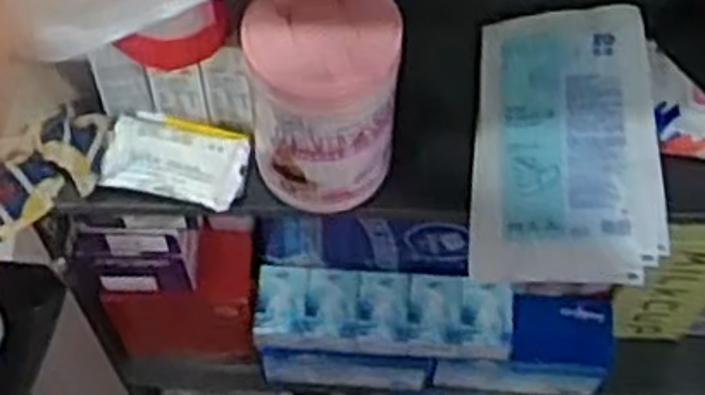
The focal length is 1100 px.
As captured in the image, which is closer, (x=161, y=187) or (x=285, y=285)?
(x=161, y=187)

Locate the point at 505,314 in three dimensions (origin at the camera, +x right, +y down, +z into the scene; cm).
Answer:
(15.8, 12.1, 114.3)

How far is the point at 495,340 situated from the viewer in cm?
113.6

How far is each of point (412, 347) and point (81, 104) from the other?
0.460 metres

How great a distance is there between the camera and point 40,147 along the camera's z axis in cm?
81.9

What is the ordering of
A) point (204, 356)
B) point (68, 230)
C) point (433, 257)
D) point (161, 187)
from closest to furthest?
1. point (161, 187)
2. point (68, 230)
3. point (433, 257)
4. point (204, 356)

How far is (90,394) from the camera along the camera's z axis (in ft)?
3.529

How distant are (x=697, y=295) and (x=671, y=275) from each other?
0.105 metres

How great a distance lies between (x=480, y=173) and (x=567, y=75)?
0.338 ft

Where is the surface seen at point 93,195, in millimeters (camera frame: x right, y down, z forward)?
(-195, -1, 824)

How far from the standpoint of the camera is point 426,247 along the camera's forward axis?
1110 mm

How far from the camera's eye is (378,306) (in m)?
1.138

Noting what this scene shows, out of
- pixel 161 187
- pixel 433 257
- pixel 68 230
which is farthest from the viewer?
pixel 433 257

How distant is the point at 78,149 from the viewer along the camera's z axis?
0.815 metres

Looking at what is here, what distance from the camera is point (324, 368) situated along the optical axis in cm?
120.6

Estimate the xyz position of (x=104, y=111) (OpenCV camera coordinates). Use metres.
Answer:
(-0.190, -0.066, 0.837)

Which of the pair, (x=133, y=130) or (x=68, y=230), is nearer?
(x=133, y=130)

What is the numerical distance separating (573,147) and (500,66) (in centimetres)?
8.9

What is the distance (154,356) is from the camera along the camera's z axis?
1243 millimetres

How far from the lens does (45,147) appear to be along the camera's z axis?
82.0 centimetres

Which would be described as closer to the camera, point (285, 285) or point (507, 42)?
point (507, 42)

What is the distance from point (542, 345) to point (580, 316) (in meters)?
0.052

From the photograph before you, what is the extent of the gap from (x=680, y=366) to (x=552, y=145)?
60.6cm
